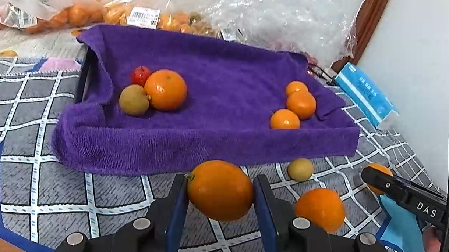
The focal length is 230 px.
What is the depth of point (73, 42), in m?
0.261
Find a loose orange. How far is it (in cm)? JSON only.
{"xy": [321, 209], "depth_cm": 14.3}
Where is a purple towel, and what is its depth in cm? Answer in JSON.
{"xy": [209, 140], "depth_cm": 16.2}
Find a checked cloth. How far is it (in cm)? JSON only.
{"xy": [40, 133], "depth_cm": 13.7}
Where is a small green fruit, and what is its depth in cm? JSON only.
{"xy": [300, 169], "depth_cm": 20.1}
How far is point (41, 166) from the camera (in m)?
0.120
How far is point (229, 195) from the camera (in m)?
0.105
